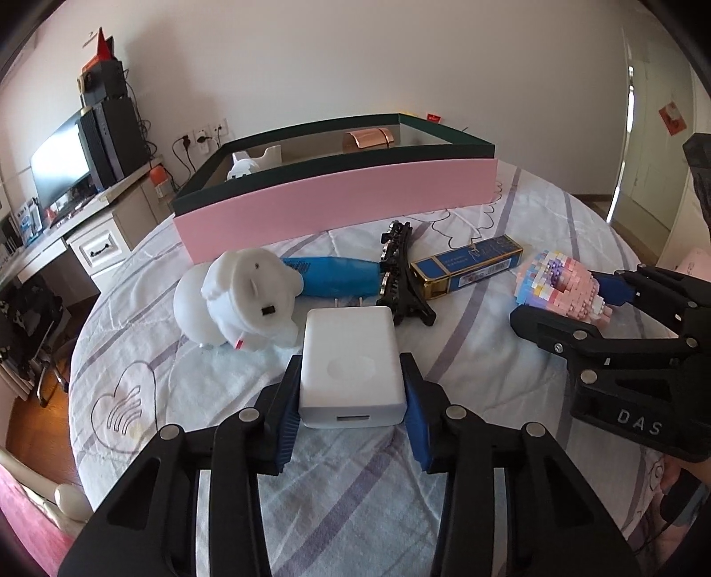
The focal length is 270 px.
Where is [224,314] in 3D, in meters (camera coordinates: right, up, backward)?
(-0.052, -0.009, -0.106)

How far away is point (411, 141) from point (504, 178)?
0.152 m

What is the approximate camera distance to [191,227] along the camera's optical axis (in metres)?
0.185

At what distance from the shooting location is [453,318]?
137 millimetres

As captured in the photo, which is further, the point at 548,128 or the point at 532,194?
the point at 548,128

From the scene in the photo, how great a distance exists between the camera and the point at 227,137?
3.439 ft

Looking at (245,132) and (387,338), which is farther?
(245,132)

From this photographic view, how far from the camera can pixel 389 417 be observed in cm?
9.3

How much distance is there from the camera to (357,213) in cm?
21.1

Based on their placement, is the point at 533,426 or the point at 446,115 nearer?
the point at 533,426

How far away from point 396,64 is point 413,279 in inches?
54.47

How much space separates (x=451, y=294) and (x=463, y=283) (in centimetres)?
1.1

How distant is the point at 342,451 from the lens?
0.303 ft

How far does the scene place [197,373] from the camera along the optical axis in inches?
4.84

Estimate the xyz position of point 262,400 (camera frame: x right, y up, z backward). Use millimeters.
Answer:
(-29, -36, -83)

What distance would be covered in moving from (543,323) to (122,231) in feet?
3.576

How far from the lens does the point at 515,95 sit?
3.667 ft

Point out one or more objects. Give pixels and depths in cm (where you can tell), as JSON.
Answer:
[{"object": "white charger block", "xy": [352, 365], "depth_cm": 10.0}, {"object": "blue tube", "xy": [332, 277], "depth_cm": 15.1}, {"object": "monitor", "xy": [57, 168]}, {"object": "blue-and-gold carton", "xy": [467, 266], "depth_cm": 14.8}, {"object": "striped tablecloth", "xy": [467, 355], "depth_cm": 11.9}, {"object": "white toy animal", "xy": [241, 297], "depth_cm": 10.5}]
